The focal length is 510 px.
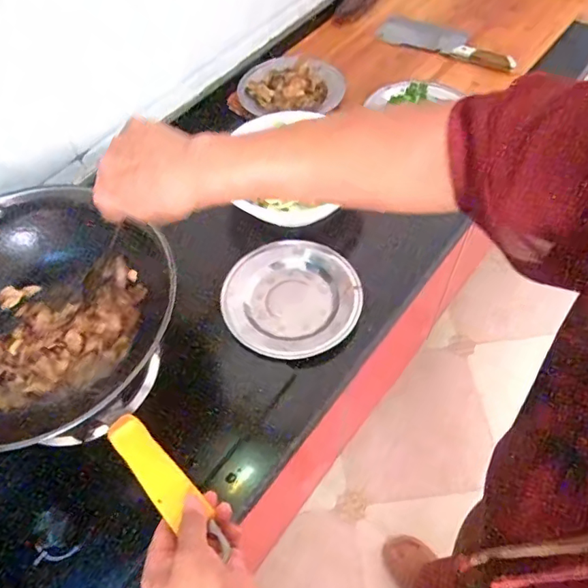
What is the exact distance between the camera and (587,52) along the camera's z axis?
1.239 metres

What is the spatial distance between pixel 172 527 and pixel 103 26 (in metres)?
1.922

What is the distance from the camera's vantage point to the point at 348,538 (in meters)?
1.337

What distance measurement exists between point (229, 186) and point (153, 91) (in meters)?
1.892

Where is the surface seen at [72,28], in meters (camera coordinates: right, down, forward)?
(-0.792, -0.948, 1.819)

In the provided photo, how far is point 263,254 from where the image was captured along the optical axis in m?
0.822

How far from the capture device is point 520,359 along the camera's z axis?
1566 mm

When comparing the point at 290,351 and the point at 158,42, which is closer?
the point at 290,351

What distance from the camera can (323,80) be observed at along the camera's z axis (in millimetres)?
1076

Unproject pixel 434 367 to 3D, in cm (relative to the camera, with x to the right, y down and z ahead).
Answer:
(44.4, 23.3, 160.8)

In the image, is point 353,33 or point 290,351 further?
point 353,33

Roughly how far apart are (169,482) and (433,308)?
129.2 cm

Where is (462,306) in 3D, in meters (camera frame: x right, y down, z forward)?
(0.528, 0.039, 1.596)

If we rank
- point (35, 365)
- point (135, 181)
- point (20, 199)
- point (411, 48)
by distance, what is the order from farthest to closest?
point (411, 48) > point (20, 199) > point (35, 365) > point (135, 181)

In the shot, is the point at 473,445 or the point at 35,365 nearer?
the point at 35,365

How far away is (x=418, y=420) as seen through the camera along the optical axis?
62.79 inches

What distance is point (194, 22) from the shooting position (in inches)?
73.96

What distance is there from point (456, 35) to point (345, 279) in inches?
30.41

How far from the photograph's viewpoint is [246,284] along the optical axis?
2.589 feet

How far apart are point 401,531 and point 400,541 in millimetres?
35

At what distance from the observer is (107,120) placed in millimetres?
2040

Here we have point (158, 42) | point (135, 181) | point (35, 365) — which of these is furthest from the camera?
point (158, 42)

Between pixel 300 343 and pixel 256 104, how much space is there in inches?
22.19
